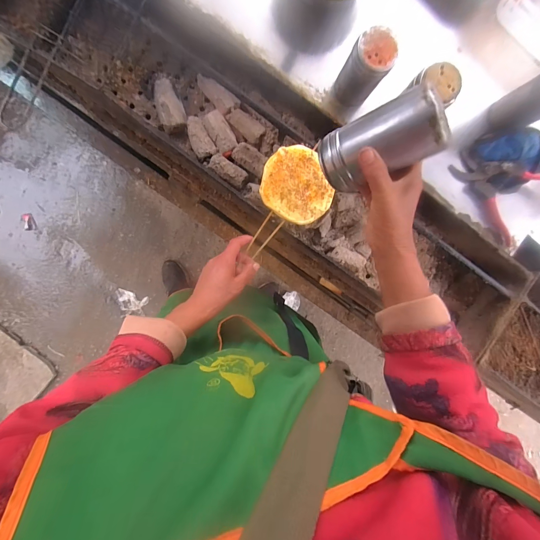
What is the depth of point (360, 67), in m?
0.436
